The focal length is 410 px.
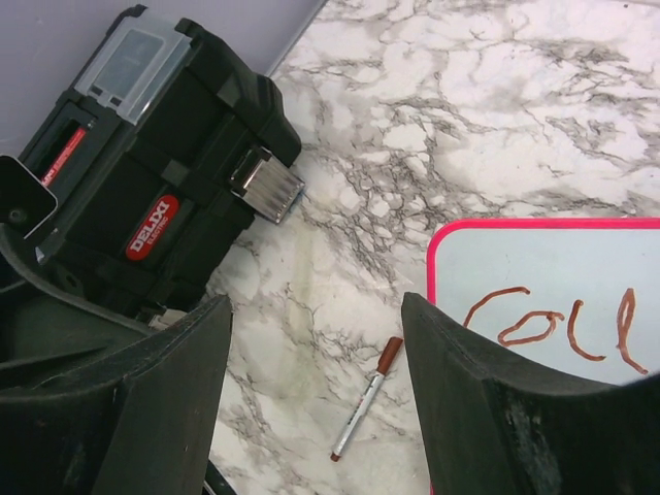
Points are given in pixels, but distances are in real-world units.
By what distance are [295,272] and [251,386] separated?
146mm

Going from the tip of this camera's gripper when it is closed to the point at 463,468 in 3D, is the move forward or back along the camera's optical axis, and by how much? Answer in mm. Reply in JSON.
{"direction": "back", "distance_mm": 63}

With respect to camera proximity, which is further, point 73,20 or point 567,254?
point 73,20

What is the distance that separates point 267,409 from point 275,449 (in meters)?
0.04

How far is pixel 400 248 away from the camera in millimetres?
464

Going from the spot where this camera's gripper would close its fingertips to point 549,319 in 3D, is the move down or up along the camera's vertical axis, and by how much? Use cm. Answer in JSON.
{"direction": "down", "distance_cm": 2.3}

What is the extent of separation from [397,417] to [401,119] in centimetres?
35.6

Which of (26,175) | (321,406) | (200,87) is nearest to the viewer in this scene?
(26,175)

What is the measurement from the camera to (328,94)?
0.58 m

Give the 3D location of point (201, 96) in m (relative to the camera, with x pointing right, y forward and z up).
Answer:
(-0.134, 0.411, 0.157)

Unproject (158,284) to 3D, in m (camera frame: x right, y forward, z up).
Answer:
(-0.195, 0.451, -0.038)

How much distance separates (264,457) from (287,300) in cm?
17.8

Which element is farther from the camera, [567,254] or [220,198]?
[220,198]

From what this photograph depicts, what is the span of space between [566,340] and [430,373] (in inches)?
7.09

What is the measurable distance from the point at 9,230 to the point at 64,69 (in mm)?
393

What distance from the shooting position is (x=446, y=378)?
0.319 feet

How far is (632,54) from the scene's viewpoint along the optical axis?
432mm

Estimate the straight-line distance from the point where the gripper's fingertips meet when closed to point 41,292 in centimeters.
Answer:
11.4

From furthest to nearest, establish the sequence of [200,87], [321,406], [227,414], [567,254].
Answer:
[227,414], [321,406], [200,87], [567,254]

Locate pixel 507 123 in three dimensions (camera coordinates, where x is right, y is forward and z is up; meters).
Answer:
(0.201, 0.463, 0.146)

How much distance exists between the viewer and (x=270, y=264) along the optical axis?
52.7 cm

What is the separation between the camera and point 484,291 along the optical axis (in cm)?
25.9

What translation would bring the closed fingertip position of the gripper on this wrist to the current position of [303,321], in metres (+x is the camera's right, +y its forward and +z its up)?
(-0.028, 0.334, -0.065)

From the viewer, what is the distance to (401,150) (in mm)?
506

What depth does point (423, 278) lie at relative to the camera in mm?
442

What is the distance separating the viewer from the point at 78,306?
0.524ft

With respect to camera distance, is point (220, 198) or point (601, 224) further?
point (220, 198)
